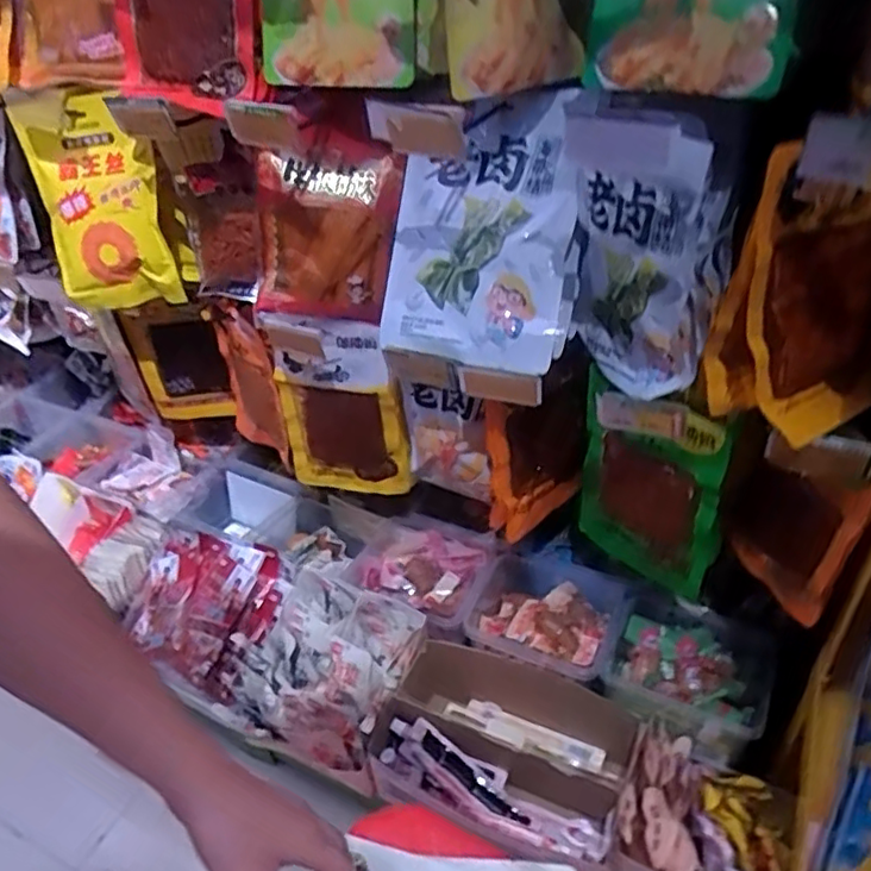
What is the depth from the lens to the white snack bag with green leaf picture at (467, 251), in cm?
74.2
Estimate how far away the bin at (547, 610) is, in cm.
100.4
